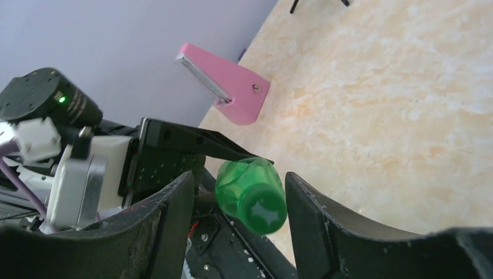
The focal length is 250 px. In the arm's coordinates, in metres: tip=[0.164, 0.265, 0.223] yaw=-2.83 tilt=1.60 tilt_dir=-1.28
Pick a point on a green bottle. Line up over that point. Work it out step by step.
Green bottle: at (250, 196)
Going straight down, the gripper lands at: (263, 189)
Offset right in the picture ≈ -0.008 m
Offset up in the picture ≈ -0.004 m
Picture right, in the arm's axes = (cos(yaw), sin(yaw)) = (cos(-2.83), sin(-2.83)) = (-0.952, -0.307)
Picture up, in the arm's axes = (-sin(yaw), cos(yaw)) = (0.307, -0.952)
Move = offset right * picture right + offset up * picture up = -0.008 * (-0.952, -0.307) + (-0.004) * (0.307, -0.952) = (0.006, 0.006) m
Target = tip + move = (0.164, 0.265) + (0.006, 0.006) = (0.170, 0.271) m
Distance to move = sqrt(0.006^2 + 0.006^2) = 0.008 m
Lined up before moving (within 0.02 m)? 0.008 < 0.02, so yes
